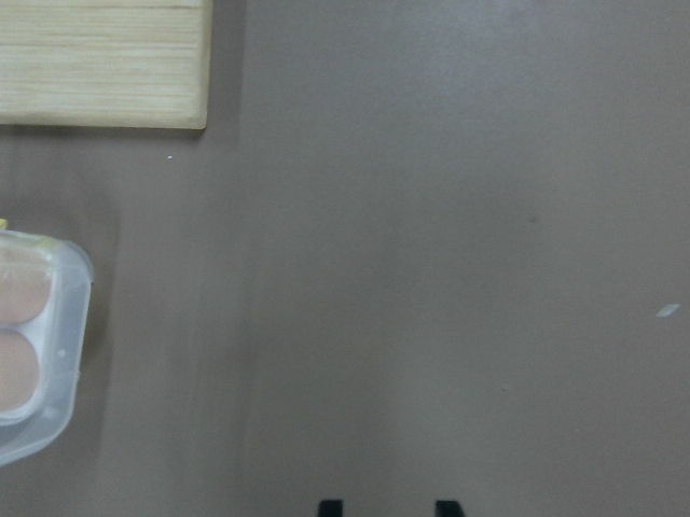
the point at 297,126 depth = 11.3 inches.
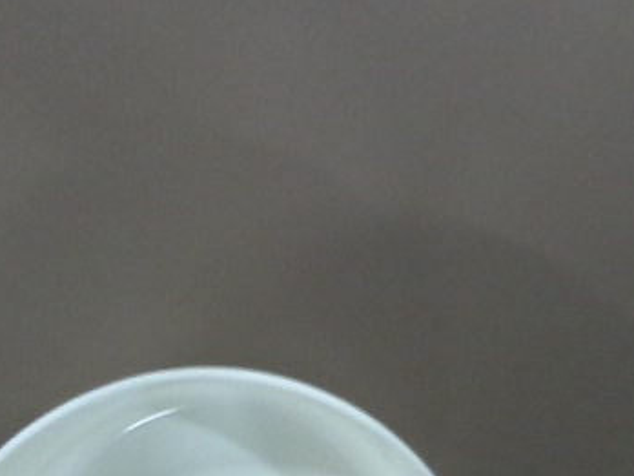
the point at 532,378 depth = 8.6 inches.
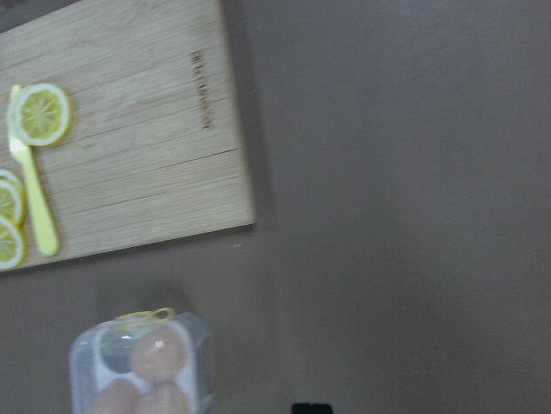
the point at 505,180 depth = 11.9 inches.
